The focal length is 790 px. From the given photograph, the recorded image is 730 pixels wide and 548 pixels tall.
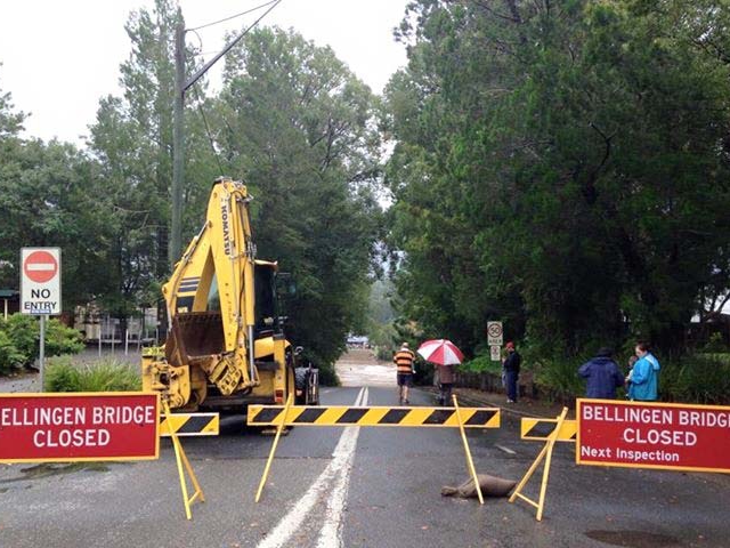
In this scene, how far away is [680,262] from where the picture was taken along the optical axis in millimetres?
16800

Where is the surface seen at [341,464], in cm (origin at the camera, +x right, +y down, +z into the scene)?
(-31, 250, 1039)

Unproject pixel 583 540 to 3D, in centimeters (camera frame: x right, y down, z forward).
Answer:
(186, 226, 667)

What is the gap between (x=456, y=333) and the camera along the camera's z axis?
3650 centimetres

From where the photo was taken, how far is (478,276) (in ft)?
96.0

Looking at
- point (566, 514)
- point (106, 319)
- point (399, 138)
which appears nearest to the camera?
point (566, 514)

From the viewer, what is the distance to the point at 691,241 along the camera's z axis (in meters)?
16.6

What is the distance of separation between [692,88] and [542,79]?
2926 mm

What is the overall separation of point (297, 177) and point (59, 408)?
31723mm

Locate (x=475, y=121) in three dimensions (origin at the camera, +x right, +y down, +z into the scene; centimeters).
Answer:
(271, -375, 1937)

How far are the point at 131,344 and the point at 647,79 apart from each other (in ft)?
137

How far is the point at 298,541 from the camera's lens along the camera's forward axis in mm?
6435

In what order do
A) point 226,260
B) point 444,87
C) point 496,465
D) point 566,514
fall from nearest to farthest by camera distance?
1. point 566,514
2. point 496,465
3. point 226,260
4. point 444,87

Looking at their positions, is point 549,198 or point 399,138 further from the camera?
point 399,138

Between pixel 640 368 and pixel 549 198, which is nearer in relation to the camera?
pixel 640 368

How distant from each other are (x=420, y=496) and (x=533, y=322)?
59.2 ft

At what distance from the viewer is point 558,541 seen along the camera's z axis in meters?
6.59

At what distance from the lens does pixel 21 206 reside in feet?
141

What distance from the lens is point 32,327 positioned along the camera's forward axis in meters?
23.0

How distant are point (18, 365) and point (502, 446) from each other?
1504 centimetres

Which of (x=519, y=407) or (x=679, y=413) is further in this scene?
(x=519, y=407)

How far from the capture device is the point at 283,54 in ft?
137

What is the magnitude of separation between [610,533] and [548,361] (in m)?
17.0
